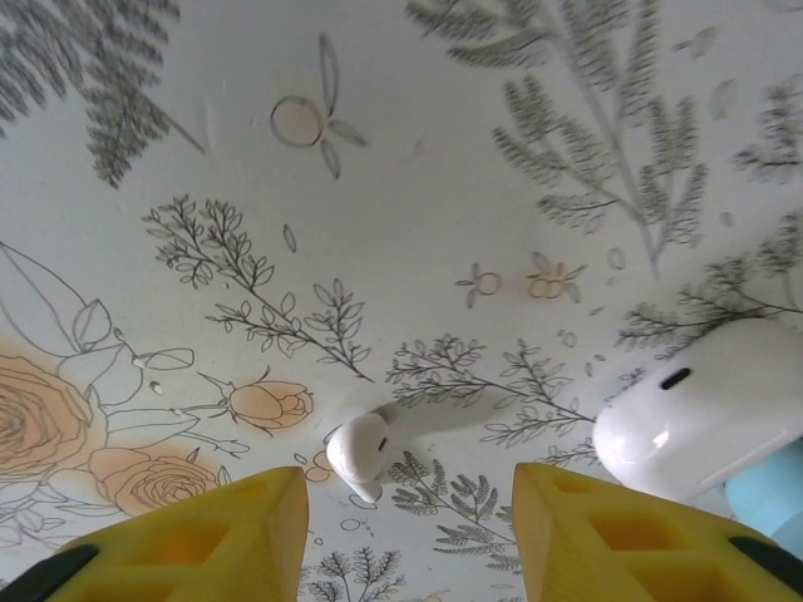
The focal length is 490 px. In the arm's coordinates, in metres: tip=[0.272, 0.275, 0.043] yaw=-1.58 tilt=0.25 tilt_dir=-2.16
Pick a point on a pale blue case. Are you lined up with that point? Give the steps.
Pale blue case: pixel (768, 496)
Spot straight below the gripper: (382, 381)
Error right in the image ≈ 0.127 m
Error up in the image ≈ -0.065 m
Image right, in the arm's axes = (cos(yaw), sin(yaw)) = (cos(-1.58), sin(-1.58)) = (-0.009, -1.000)
Image up, in the arm's axes = (-sin(yaw), cos(yaw)) = (1.000, -0.009)
Move = error right * image right + error up * image up = 0.127 * (-0.009, -1.000) + (-0.065) * (1.000, -0.009) = (-0.066, -0.126) m
Target = tip + move = (0.272, 0.275) + (-0.066, -0.126) = (0.206, 0.149) m
Distance to move = sqrt((-0.066)^2 + (-0.126)^2) = 0.142 m
Lined up (within 0.02 m)? 0.142 >= 0.02, so no
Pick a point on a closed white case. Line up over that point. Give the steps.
Closed white case: pixel (703, 408)
Spot straight below the gripper: (382, 381)
Error right in the image ≈ 0.077 m
Error up in the image ≈ -0.008 m
Image right, in the arm's axes = (cos(yaw), sin(yaw)) = (cos(-1.58), sin(-1.58)) = (-0.009, -1.000)
Image up, in the arm's axes = (-sin(yaw), cos(yaw)) = (1.000, -0.009)
Move = error right * image right + error up * image up = 0.077 * (-0.009, -1.000) + (-0.008) * (1.000, -0.009) = (-0.009, -0.077) m
Target = tip + move = (0.272, 0.275) + (-0.009, -0.077) = (0.263, 0.198) m
Distance to move = sqrt((-0.009)^2 + (-0.077)^2) = 0.078 m
Lined up before moving (within 0.02 m)? 0.078 >= 0.02, so no
